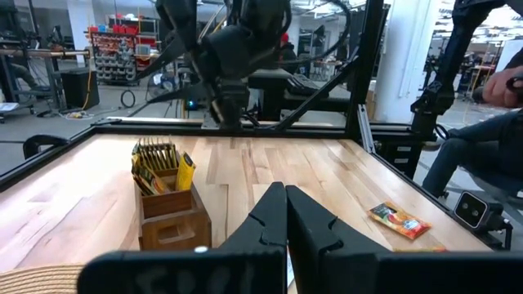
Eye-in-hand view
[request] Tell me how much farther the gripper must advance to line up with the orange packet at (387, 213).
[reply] Roughly 0.321 m ahead of the tips.
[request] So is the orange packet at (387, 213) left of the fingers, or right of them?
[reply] Hmm, right.
